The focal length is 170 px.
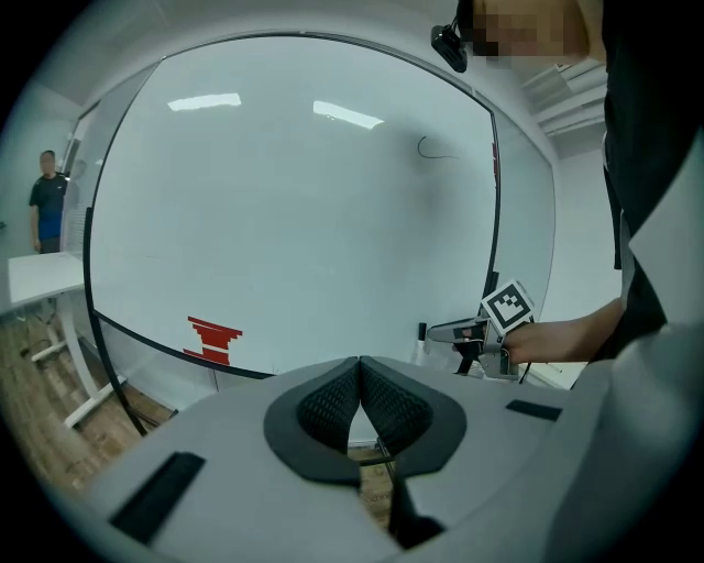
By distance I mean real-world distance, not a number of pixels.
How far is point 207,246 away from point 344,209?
0.265m

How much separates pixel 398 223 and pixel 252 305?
32.0cm

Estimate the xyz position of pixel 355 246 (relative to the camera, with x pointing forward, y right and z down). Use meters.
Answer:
(0.302, 0.004, -0.061)

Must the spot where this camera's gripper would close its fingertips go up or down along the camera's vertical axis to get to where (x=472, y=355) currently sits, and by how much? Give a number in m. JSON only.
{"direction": "down", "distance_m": 0.101}

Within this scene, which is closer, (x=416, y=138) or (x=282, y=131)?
(x=282, y=131)

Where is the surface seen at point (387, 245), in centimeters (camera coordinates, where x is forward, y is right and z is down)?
(31.3, 6.6, -6.6)

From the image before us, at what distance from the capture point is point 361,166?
10.97 inches

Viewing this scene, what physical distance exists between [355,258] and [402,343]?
8.58 inches

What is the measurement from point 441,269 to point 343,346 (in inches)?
10.70

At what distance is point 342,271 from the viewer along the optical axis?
30.4cm

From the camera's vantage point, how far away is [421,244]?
328 millimetres

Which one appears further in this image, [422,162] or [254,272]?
[422,162]

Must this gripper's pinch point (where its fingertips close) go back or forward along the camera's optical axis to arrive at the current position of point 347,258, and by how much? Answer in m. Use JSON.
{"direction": "forward", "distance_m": 0.192}

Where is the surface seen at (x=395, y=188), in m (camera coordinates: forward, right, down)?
(0.298, 0.083, -0.180)

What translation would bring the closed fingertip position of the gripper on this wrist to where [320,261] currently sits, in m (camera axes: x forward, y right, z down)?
(0.183, -0.067, -0.087)

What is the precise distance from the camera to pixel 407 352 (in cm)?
36.2

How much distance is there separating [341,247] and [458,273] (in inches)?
11.06

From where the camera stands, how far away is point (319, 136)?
25.3 centimetres

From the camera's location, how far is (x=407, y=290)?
337 millimetres

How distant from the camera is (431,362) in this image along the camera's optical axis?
0.384 m

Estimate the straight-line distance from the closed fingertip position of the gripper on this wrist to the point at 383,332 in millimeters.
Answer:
245

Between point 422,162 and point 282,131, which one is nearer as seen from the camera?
point 282,131

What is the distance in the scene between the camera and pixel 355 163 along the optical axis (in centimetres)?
27.6

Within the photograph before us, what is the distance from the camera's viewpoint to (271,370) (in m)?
0.307

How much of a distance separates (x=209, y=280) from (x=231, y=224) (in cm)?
11.3
